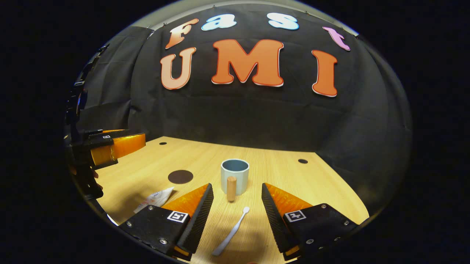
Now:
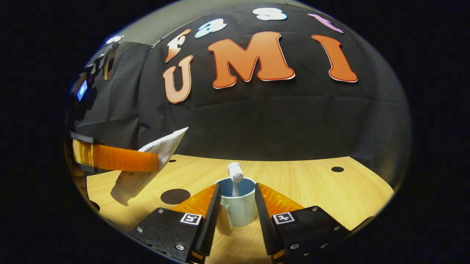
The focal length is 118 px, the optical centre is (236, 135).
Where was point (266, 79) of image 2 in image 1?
[259, 83]
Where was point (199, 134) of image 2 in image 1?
[190, 120]
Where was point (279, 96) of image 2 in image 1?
[266, 98]
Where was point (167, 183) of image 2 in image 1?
[169, 164]
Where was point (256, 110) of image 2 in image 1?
[245, 106]
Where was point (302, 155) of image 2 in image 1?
[275, 146]
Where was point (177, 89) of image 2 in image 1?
[174, 77]
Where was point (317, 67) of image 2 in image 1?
[304, 79]
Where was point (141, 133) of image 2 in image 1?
[131, 115]
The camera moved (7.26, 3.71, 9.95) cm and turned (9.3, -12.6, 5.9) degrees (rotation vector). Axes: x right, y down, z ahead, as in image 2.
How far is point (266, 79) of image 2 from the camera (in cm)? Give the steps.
Match in image 1: (259, 83)
Lens distortion: too large to triangulate
Depth by eye ≈ 39.3 cm
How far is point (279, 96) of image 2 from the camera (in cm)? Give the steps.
Match in image 1: (266, 98)
Lens distortion: too large to triangulate
Depth by eye ≈ 39.9 cm
